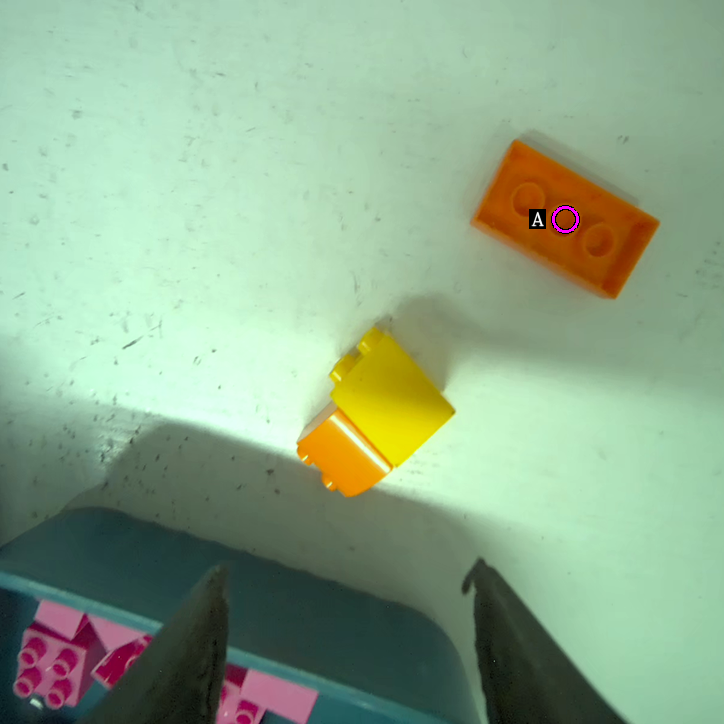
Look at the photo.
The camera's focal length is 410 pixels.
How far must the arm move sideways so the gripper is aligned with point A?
0.085 m right
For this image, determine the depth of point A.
approximately 0.160 m
